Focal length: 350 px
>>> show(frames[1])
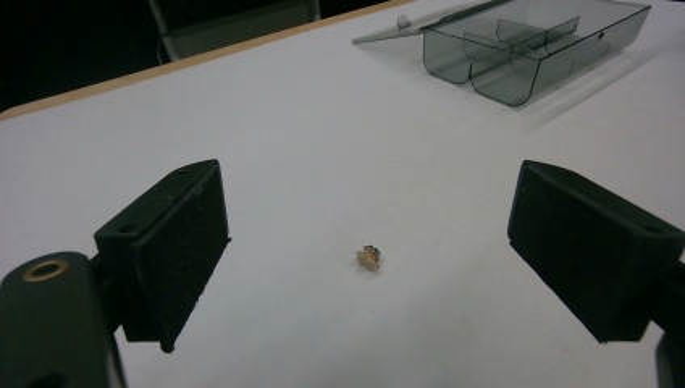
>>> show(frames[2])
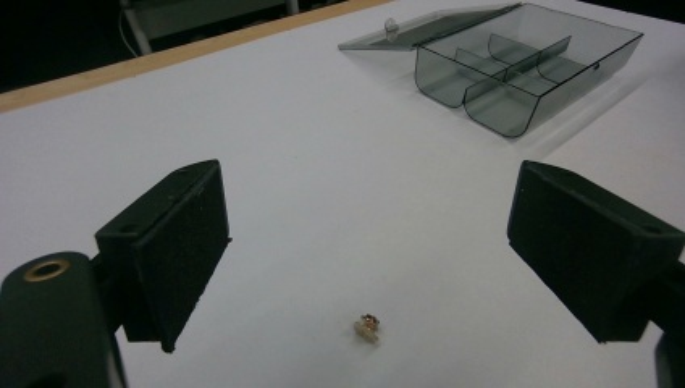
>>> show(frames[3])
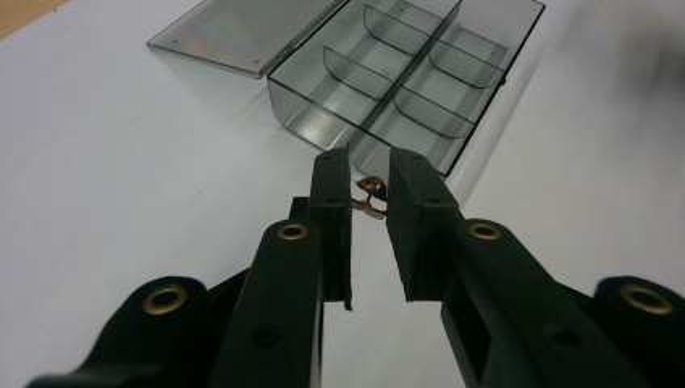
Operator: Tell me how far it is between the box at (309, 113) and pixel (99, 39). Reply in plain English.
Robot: approx 202 mm
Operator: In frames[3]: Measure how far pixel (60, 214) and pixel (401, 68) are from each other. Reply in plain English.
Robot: Just about 259 mm.
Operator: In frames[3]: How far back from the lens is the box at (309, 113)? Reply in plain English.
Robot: Roughly 218 mm from the viewpoint.
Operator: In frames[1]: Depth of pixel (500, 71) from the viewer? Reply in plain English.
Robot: Its depth is about 300 mm.
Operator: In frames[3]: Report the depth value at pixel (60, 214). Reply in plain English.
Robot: About 215 mm.
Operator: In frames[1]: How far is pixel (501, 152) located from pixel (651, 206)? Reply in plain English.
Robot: I get 93 mm.
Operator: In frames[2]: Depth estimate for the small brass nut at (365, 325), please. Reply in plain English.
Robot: Maybe 181 mm.
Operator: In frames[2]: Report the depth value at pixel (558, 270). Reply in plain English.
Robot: Roughly 85 mm from the viewpoint.
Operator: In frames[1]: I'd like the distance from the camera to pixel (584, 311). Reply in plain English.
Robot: 79 mm or so.
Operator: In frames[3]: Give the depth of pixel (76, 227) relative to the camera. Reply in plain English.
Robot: It's about 212 mm away.
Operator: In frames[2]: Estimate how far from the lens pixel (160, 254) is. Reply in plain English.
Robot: Roughly 70 mm.
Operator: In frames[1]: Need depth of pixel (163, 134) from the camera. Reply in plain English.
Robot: Its depth is about 329 mm.
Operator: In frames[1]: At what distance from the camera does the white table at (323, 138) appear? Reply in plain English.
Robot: 298 mm or so.
